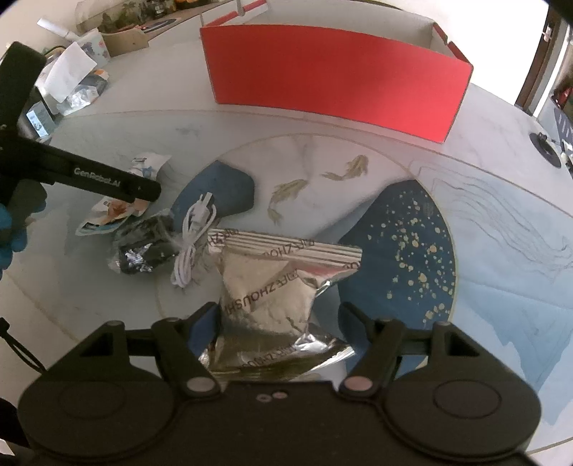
### distance from camera to the pouch @ [107, 219]? Use cm.
Approx. 19.4cm.

### What's the depth of the red open box @ [333, 79] in this frame? Use cm.
Approx. 22.9cm.

### Please tell me the depth of the crinkled silver foil bag @ [276, 287] as seen from the camera. Use cm.
Approx. 13.0cm.

### What's the distance between the red open box @ [333, 79] and pixel [198, 194]? Use cm.
Approx. 17.6cm.

### I'd like to know which is nearer the camera: the dark shiny packet @ [143, 247] or pixel [293, 371].
Pixel [293, 371].

### How far away does pixel [370, 51] sit from the point where this was shot? Use cm.
Approx. 18.6cm.

### Order pixel [157, 310] and pixel [313, 169] by distance to the camera: which is closest?
Pixel [157, 310].

